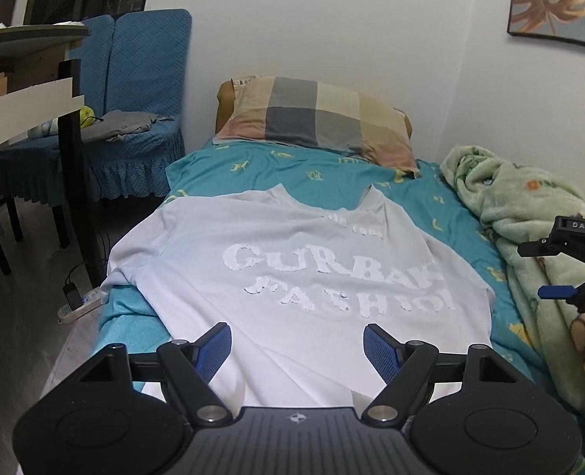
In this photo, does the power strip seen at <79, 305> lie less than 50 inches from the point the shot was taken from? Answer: yes
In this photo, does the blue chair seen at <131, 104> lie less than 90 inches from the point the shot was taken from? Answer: yes
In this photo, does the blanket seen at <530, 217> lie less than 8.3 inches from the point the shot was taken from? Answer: no
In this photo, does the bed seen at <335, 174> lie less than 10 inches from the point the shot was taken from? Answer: no
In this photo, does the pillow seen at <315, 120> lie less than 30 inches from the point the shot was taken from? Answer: no
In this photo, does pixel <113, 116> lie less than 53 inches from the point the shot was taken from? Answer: yes
